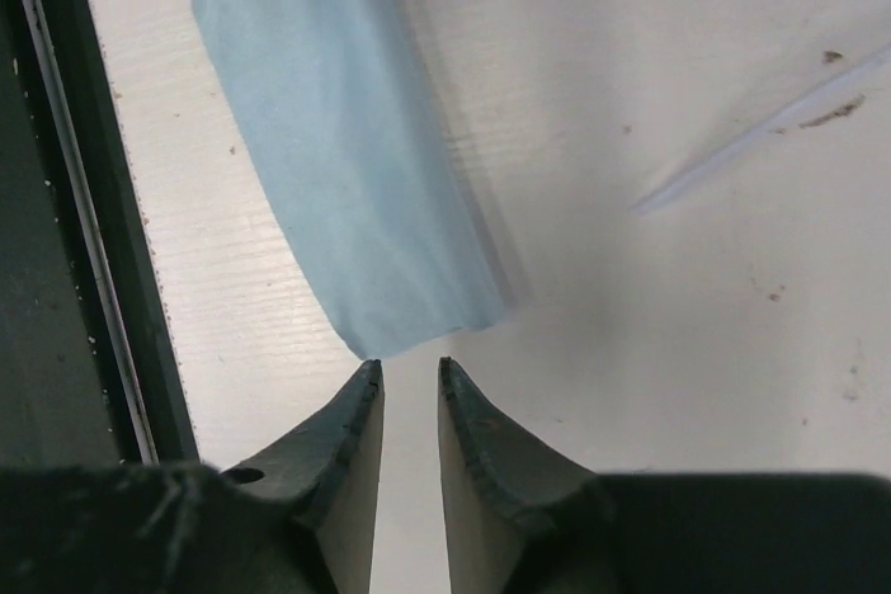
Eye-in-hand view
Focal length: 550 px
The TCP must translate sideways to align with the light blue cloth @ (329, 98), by 2.7 cm left.
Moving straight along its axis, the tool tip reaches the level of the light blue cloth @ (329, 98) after 8.9 cm.
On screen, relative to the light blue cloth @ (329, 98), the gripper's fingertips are lower.
